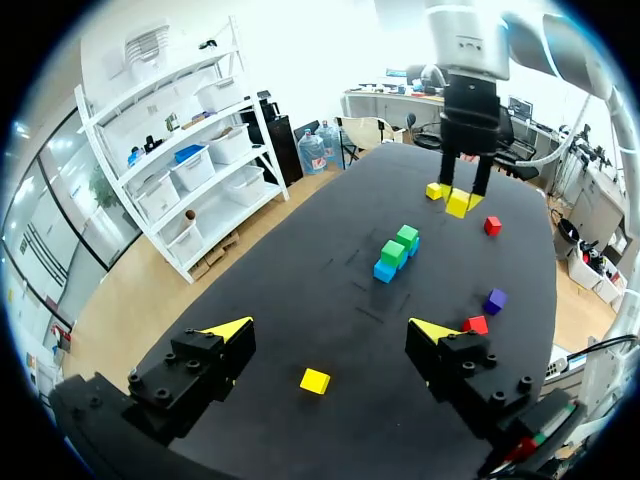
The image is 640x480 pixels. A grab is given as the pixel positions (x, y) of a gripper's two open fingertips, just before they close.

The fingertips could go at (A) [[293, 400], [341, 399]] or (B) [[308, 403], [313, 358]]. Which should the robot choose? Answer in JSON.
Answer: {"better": "B", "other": "slips"}

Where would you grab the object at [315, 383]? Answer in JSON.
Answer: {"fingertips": [[300, 376], [334, 387]]}

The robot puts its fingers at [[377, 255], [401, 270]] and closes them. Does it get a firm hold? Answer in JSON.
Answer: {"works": true}

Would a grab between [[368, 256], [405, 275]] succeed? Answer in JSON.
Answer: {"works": true}

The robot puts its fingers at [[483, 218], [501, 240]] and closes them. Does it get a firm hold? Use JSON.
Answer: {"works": true}

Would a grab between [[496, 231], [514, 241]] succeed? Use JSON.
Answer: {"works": false, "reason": "finger_hits_object"}

